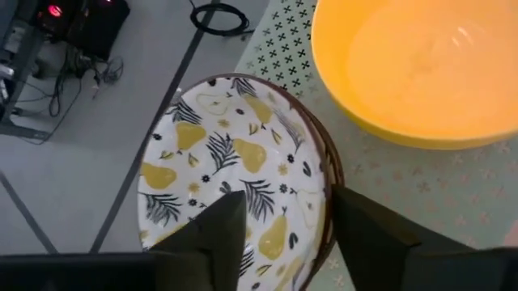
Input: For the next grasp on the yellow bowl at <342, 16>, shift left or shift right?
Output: right
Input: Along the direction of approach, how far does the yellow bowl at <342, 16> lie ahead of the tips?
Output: around 7.3 centimeters
